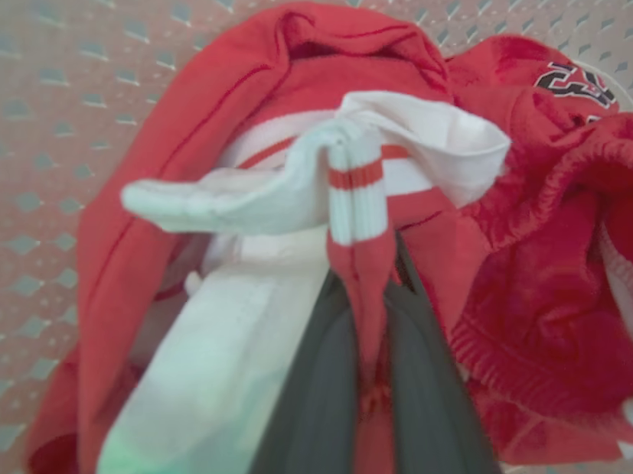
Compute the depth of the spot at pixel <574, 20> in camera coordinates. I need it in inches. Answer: 5.1 inches
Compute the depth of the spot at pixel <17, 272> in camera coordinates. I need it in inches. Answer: 4.8 inches
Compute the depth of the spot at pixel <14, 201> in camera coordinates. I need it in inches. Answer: 4.6 inches
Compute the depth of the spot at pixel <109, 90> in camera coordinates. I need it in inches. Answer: 4.7 inches
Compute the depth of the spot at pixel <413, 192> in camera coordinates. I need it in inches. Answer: 3.8 inches
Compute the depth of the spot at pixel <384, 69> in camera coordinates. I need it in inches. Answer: 4.8 inches
